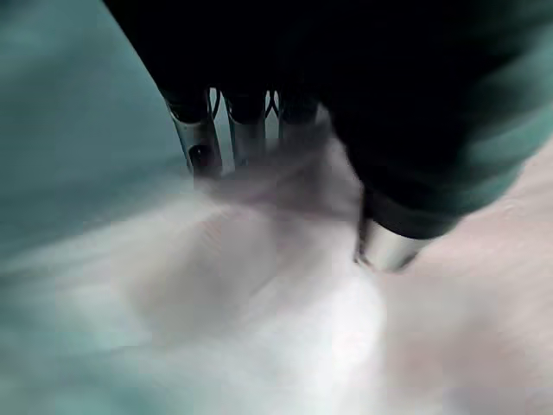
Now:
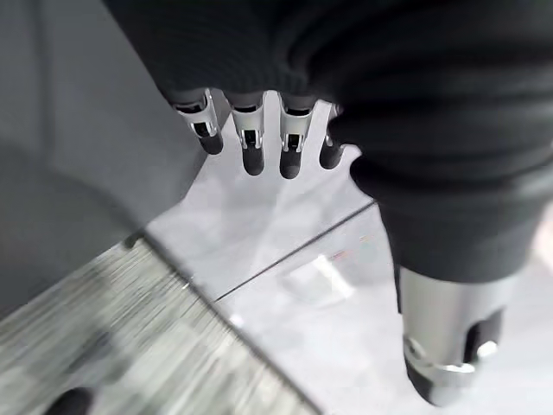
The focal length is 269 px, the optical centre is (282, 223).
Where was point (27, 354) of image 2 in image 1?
out of view
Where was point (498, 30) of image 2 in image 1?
on the gripper
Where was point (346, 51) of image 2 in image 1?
on the gripper
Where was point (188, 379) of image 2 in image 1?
out of view
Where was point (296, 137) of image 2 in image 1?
moved
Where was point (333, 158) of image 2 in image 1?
moved
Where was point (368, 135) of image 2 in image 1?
on the gripper
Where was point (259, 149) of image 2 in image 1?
moved
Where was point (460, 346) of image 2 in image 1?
moved
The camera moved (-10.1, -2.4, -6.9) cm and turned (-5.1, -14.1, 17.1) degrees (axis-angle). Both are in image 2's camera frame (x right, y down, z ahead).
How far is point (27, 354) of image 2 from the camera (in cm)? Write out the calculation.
In image 1: out of view, so can't triangulate
Depth ≈ 51.7 cm
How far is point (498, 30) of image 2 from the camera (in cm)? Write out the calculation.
In image 1: it moves with the camera, so can't triangulate
Depth ≈ 4.3 cm
